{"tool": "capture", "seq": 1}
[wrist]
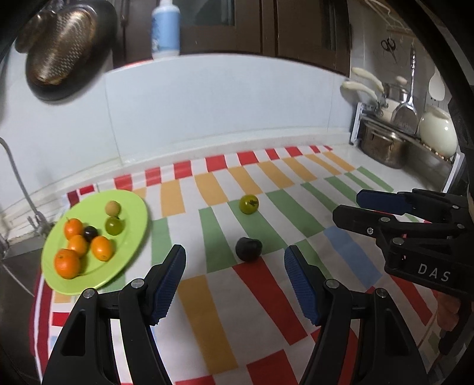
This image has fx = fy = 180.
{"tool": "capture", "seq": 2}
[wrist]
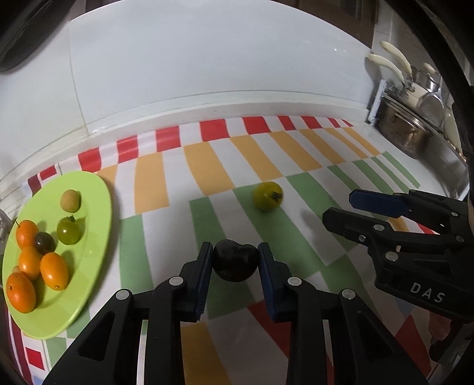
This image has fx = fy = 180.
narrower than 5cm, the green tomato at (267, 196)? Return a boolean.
True
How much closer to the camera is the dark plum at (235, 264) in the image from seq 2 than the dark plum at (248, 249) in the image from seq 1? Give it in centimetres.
9.0
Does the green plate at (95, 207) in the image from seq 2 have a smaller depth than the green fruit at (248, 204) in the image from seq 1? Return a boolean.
True
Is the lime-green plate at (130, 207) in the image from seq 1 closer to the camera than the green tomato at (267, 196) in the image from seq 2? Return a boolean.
False
